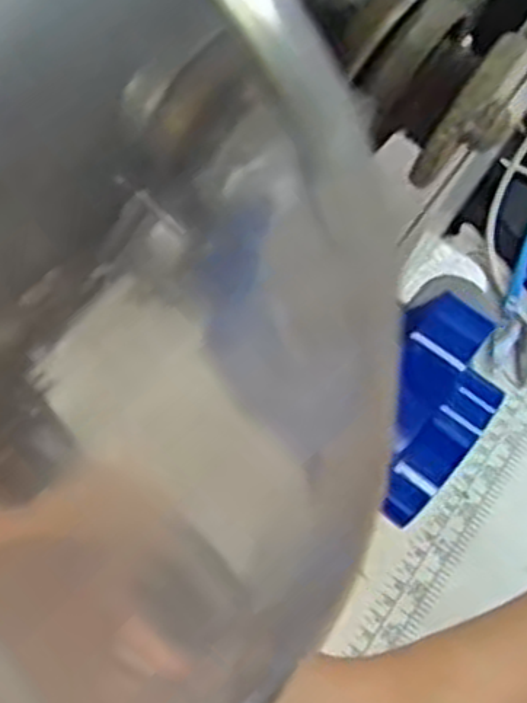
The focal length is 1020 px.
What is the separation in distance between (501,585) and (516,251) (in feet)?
0.686

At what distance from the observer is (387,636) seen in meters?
0.477

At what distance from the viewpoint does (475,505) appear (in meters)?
0.523

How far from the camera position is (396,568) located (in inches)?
19.60

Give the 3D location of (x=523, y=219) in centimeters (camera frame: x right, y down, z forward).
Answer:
(15.6, -8.0, 62.7)

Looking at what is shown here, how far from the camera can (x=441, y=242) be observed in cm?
61.8

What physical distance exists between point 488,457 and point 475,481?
1.6 centimetres

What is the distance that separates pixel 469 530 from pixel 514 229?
0.200 metres

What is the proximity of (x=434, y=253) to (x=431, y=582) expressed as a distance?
0.208 meters

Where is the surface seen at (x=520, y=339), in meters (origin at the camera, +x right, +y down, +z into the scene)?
(0.141, -0.007, 0.576)

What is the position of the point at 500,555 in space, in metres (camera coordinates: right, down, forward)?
(0.115, 0.099, 0.510)

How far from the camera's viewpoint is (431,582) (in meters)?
0.496

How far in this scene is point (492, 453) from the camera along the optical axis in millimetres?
541

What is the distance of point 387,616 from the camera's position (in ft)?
1.581

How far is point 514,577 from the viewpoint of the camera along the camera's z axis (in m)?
0.503

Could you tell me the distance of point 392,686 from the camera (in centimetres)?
26.3

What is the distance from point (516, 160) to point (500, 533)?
0.253 meters
